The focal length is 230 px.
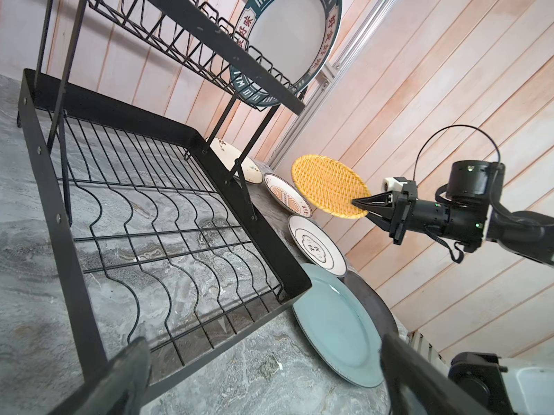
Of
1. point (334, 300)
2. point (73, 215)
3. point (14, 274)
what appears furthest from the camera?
point (334, 300)

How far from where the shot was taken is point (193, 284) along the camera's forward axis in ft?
1.01

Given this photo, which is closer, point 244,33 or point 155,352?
point 155,352

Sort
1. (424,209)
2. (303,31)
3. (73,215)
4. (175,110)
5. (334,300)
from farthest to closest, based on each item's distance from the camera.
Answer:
(175,110), (334,300), (424,209), (303,31), (73,215)

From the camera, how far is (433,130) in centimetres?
71.6

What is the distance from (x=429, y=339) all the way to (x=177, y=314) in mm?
743

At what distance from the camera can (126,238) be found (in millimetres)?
291

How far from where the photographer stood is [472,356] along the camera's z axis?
15.43 inches

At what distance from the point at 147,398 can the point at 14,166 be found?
0.971ft

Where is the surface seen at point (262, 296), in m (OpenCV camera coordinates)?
(-0.025, 0.136, 0.373)

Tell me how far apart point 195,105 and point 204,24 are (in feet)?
1.56

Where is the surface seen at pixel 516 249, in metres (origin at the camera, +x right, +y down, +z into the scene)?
(0.341, 0.057, 0.352)

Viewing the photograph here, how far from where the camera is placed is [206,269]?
0.34 metres

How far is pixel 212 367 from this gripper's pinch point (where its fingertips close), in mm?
202

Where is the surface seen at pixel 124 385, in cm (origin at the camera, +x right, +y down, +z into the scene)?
(-5.0, 5.4, 7.2)

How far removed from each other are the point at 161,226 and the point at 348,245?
649mm

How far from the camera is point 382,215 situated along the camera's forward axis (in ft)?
1.46

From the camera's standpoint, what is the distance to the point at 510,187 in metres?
0.62

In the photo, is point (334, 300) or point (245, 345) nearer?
point (245, 345)

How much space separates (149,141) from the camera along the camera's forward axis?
480mm

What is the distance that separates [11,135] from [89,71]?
22.5 cm

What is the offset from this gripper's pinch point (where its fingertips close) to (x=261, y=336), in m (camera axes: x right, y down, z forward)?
(-0.016, 0.114, 0.225)

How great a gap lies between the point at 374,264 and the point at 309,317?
1.524 ft

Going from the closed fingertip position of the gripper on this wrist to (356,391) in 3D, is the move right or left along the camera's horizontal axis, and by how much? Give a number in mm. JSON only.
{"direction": "right", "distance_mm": 128}

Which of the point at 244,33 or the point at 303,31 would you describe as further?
the point at 244,33

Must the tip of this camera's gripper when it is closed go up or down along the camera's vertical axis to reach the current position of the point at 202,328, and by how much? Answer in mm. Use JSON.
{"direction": "down", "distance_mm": 71}

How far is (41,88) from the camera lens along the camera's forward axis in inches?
12.32
